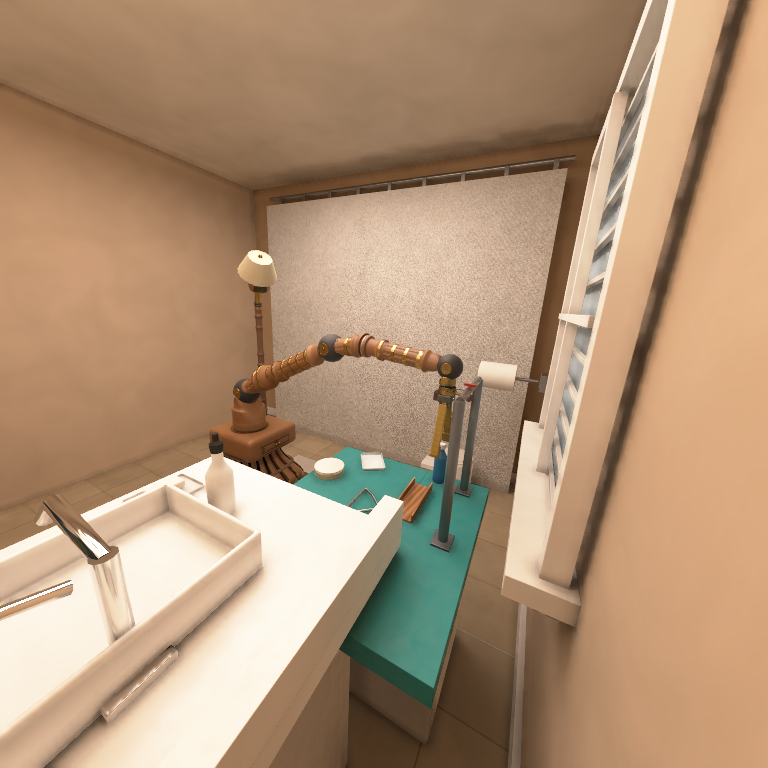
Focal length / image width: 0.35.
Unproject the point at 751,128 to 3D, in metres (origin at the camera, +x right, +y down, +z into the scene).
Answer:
(0.411, -0.285, 0.332)

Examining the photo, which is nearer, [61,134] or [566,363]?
[566,363]

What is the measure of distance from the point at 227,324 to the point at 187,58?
2.13 m

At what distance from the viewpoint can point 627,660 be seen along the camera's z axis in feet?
1.29

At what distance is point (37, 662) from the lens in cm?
49.9

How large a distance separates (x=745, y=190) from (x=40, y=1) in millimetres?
2414

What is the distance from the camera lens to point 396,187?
254.7 centimetres

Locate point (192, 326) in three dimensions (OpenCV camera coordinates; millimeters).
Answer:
(-1866, -560, 2898)

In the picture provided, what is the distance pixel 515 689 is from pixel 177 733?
123.4 cm

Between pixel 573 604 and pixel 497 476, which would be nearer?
pixel 573 604

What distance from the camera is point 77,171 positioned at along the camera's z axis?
80.52 inches

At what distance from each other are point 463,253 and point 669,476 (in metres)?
2.17

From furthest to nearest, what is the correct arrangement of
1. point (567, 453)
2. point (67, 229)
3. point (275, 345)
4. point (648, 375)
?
point (275, 345), point (67, 229), point (567, 453), point (648, 375)

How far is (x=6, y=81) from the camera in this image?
170.4 cm

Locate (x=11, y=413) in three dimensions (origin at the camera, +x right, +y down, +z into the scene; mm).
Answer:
(-2450, 194, 1957)

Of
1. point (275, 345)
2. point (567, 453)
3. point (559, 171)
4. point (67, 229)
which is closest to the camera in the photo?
point (567, 453)

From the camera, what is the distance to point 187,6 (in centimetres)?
120.1

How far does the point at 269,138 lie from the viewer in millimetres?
2165

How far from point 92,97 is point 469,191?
2431mm

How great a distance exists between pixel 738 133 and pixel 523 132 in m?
2.12

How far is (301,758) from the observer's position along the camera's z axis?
2.256 ft

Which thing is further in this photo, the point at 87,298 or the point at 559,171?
the point at 87,298

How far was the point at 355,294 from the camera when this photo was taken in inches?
107.00
